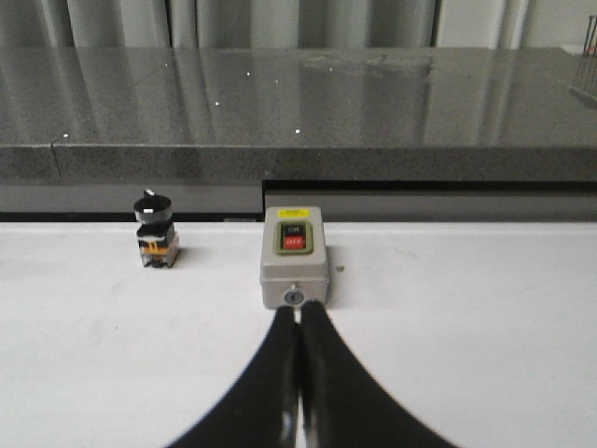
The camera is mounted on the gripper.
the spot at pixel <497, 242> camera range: 50.6cm
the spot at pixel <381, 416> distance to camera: 6.7cm
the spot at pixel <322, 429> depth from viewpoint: 6.6cm
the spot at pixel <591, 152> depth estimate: 48.7cm
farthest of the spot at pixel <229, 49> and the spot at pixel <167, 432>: the spot at pixel <229, 49>
